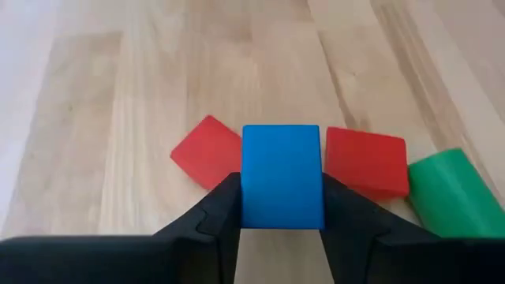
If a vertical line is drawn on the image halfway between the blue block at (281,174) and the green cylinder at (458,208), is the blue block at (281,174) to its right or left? left
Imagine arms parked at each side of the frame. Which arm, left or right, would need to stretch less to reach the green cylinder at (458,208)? right
